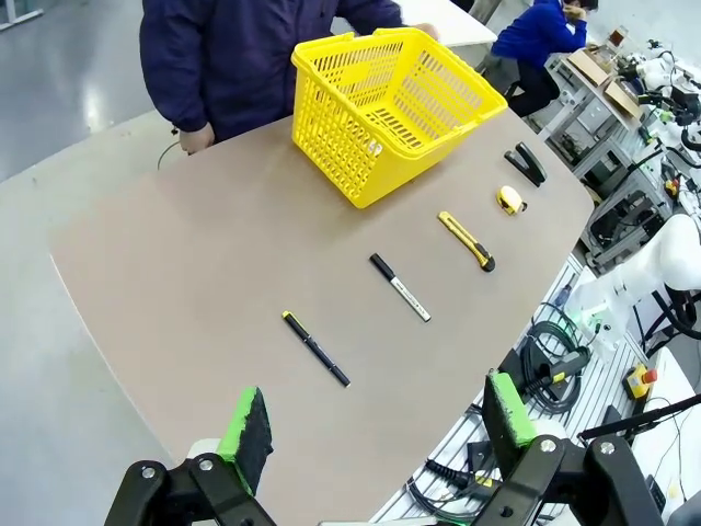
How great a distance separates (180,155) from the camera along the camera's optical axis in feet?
5.480

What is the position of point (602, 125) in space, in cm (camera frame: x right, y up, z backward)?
(214.3, 119.1, -271.4)

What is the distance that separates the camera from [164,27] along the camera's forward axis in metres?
0.565

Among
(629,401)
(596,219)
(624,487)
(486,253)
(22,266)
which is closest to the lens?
(624,487)

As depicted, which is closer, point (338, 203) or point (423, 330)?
point (423, 330)

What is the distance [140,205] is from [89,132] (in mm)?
1508

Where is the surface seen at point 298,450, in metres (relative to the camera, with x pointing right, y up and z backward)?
(-0.064, -0.233, -0.463)

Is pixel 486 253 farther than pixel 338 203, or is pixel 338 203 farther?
pixel 486 253

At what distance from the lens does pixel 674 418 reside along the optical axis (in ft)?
2.804

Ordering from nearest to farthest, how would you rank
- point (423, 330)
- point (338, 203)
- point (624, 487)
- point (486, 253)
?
point (624, 487)
point (423, 330)
point (338, 203)
point (486, 253)

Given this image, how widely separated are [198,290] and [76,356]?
101.1 centimetres

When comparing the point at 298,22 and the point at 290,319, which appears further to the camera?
the point at 298,22

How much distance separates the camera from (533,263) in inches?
30.64

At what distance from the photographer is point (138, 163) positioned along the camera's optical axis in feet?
5.183

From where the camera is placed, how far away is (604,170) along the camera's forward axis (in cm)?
267.7

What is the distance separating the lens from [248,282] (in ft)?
1.792

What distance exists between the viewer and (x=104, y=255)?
0.485m

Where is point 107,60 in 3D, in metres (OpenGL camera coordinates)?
(-1.428, 1.220, -1.817)

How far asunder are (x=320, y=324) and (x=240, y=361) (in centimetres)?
12.5

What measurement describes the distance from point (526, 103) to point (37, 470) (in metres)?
3.470

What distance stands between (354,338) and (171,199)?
0.346 metres

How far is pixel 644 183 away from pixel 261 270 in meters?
2.303

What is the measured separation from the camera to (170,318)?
1.591 feet
